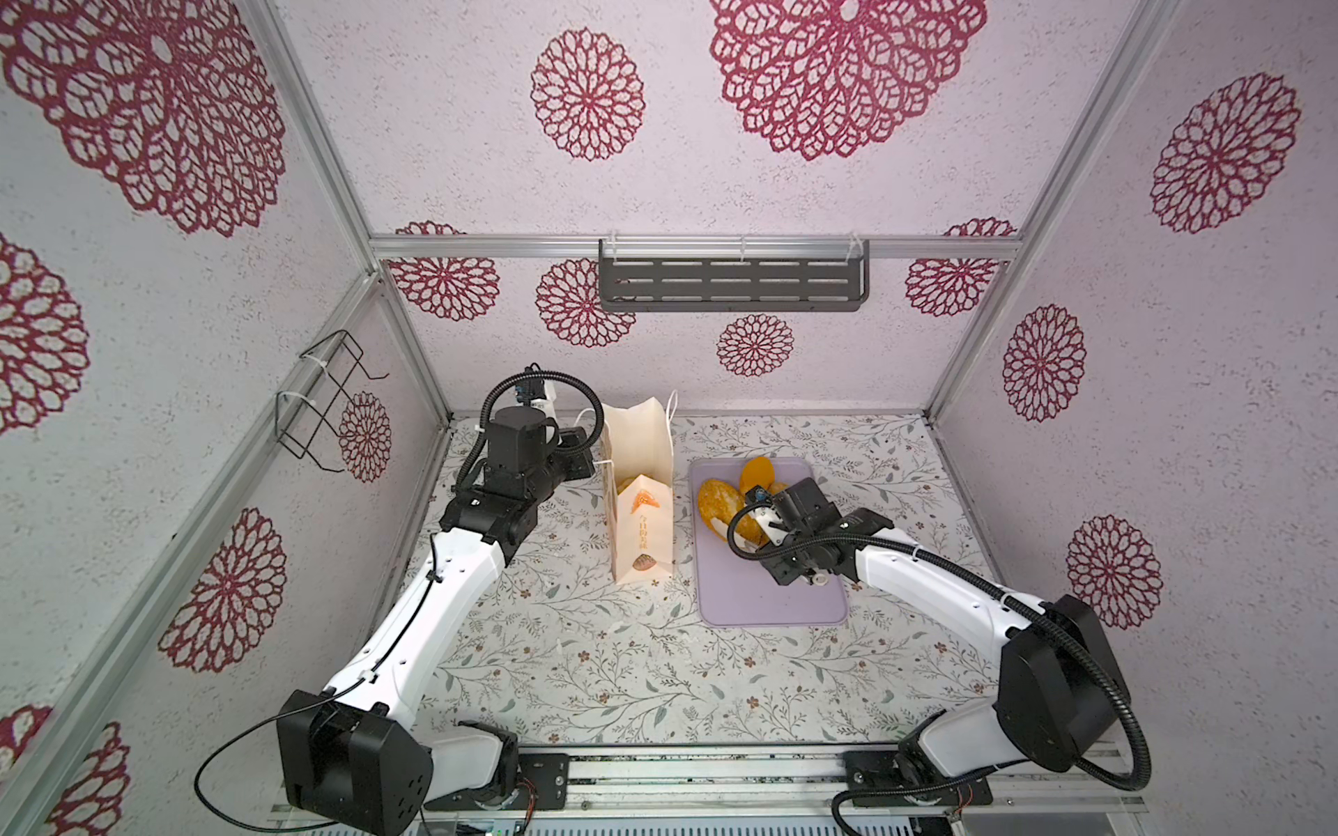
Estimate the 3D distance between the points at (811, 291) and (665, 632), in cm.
67.2
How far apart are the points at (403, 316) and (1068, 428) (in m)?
1.253
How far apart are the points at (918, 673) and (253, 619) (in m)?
1.002
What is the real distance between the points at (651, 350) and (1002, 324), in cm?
71.9
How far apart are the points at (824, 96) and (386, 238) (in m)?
0.772
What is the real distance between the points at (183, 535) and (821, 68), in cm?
103.1
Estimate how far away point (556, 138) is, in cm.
82.4
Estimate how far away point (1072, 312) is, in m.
0.869
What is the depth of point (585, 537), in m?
1.032
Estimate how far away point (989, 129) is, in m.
0.819
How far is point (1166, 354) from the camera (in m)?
0.710
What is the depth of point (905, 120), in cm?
80.8
